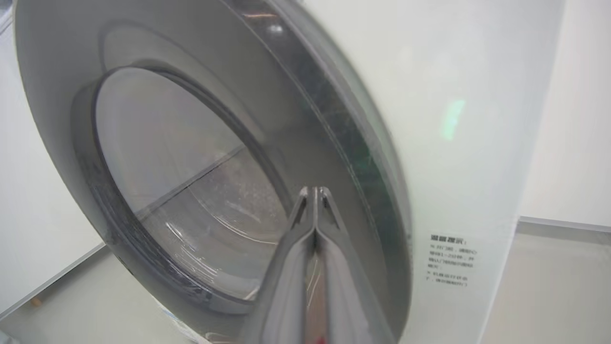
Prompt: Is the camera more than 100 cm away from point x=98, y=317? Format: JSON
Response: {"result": false}

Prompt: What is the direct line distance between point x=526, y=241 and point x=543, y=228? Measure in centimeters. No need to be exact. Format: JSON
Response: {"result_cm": 6}

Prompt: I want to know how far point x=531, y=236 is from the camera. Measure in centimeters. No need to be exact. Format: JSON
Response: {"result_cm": 62}

